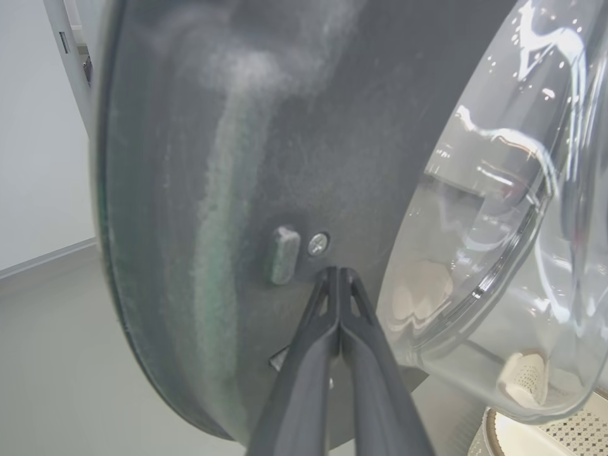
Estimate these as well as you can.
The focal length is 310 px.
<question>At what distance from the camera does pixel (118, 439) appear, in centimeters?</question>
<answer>Roughly 41.9cm from the viewpoint.</answer>
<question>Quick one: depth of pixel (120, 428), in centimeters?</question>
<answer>Roughly 43.1cm from the viewpoint.</answer>
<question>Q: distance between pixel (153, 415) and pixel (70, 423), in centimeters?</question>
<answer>I get 10.4cm.</answer>
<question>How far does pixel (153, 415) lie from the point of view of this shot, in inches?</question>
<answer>Around 17.8in.</answer>
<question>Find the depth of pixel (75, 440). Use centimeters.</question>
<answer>Estimated at 41.2cm.</answer>
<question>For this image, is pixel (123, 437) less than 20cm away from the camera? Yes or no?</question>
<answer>no</answer>
